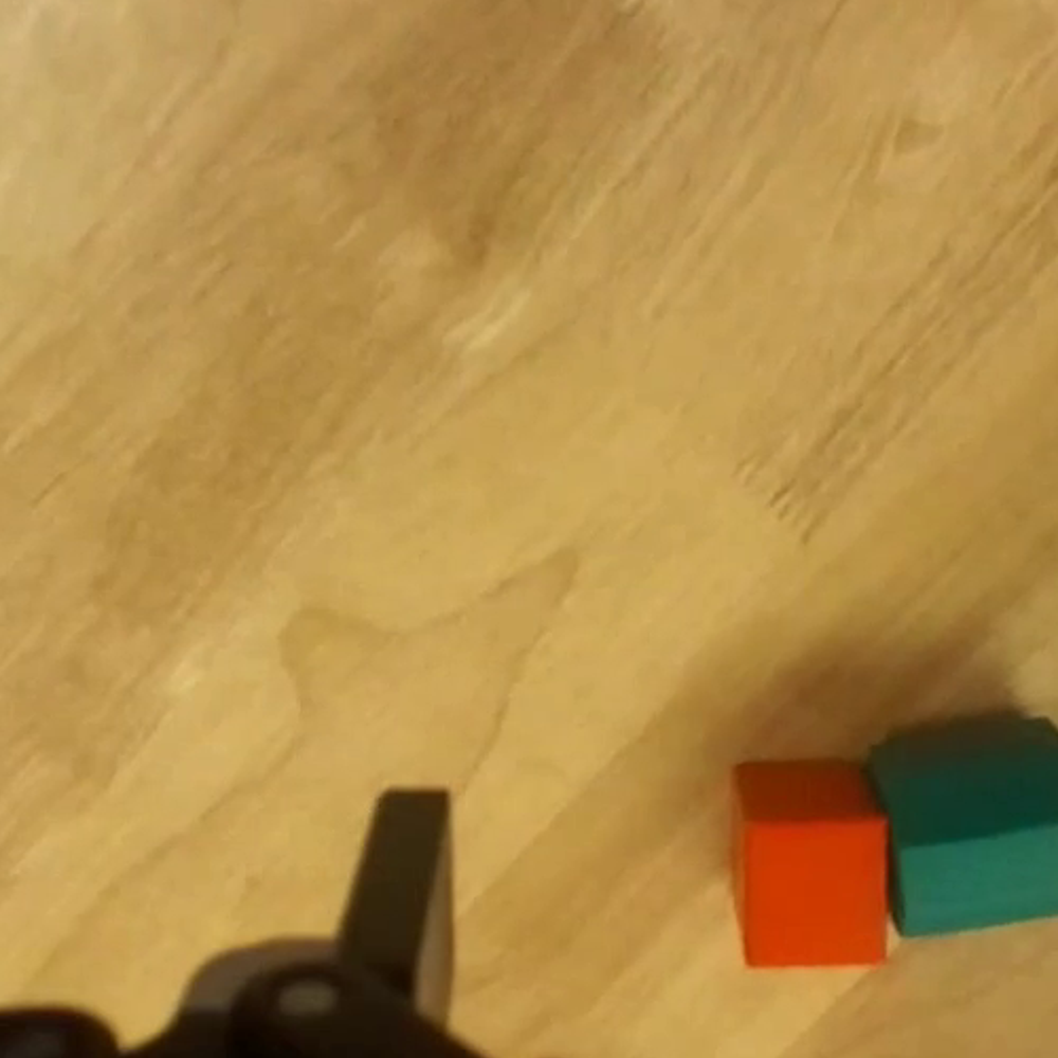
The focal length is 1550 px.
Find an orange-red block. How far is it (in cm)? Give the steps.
Position in the image: (807, 815)
Edges: (811, 762), (811, 965)
Apparent size = 965 - 762 = 203 px
True size: about 4.2 cm
Depth = focal length * true size / apparent size = 1550 * 4.2 / 203 = 32.1 cm
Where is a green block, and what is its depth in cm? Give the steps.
Position in the image: (976, 779)
Edges: (966, 721), (1001, 923)
Apparent size = sqrt((1001 - 966)^2 + (923 - 721)^2) = 205 px
True size: about 4.1 cm
Depth = focal length * true size / apparent size = 1550 * 4.1 / 205 = 31.0 cm
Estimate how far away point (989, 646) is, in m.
0.325
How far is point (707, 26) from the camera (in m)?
0.290
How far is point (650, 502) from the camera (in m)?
0.317
